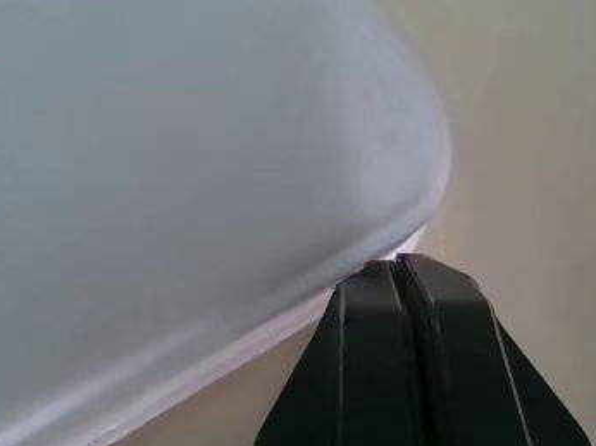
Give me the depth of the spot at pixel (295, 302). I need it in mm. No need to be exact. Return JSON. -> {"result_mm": 90}
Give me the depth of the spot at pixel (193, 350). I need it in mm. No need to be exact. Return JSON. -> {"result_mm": 88}
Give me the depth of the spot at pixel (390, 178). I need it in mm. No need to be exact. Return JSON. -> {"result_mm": 95}
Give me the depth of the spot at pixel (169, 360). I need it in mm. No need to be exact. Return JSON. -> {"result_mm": 88}
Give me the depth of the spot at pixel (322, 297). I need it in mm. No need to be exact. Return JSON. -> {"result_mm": 91}
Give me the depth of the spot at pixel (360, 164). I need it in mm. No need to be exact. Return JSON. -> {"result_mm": 96}
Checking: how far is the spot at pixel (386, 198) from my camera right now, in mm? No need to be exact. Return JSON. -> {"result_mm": 94}
